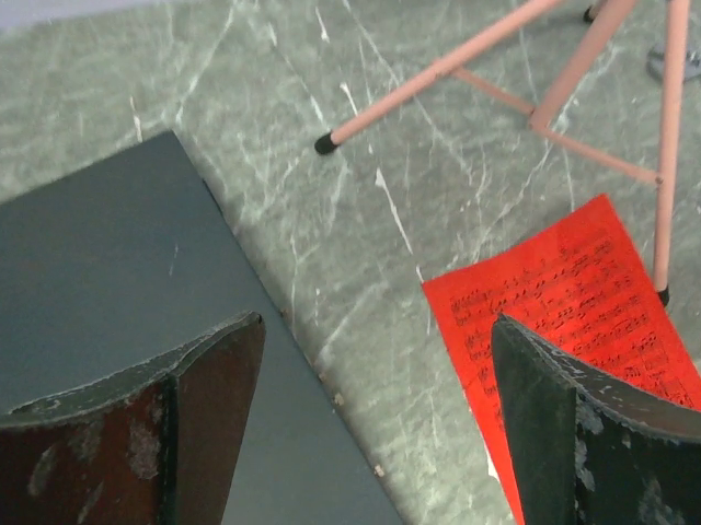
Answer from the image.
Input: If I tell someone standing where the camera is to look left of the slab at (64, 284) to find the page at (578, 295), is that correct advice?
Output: no
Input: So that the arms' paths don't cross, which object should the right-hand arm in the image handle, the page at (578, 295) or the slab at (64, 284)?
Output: the page
